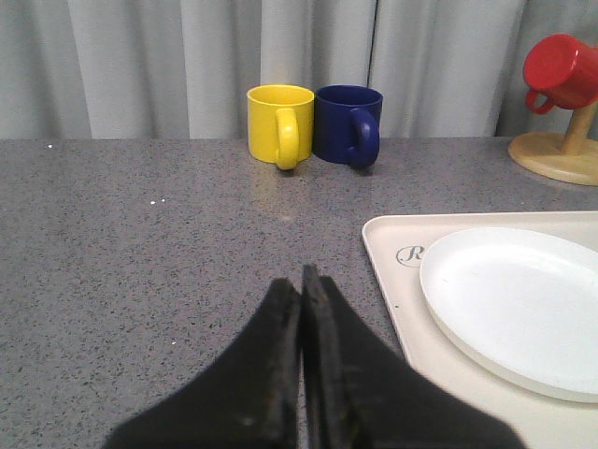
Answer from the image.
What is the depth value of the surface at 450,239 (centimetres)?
42.8

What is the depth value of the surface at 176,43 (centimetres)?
62.5

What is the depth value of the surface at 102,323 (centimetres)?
35.1

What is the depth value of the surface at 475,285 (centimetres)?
39.4

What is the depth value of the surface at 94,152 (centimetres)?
62.0

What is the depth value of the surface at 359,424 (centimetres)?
6.1

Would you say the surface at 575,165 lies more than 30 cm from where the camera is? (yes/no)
yes

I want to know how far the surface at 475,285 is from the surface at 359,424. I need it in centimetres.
36.5

